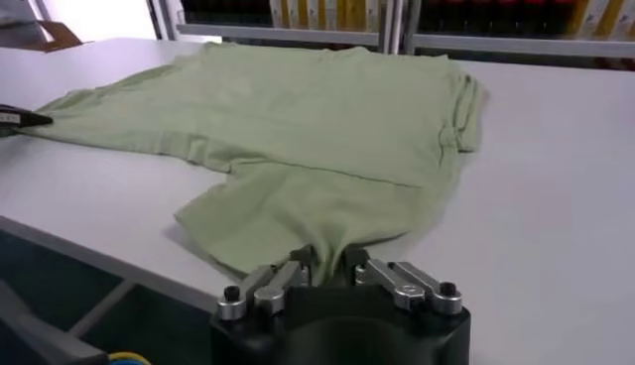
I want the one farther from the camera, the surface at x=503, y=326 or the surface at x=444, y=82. surface at x=444, y=82
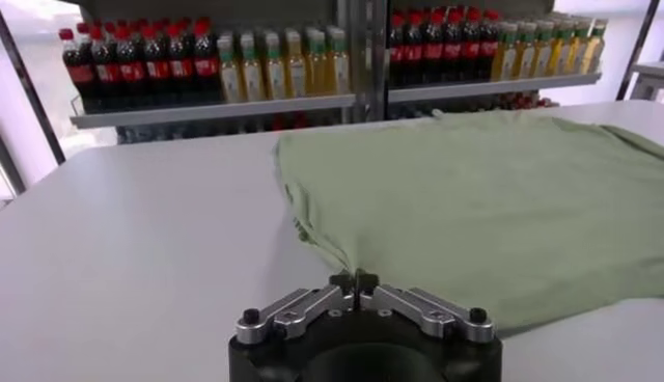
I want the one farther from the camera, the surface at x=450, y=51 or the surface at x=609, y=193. surface at x=450, y=51
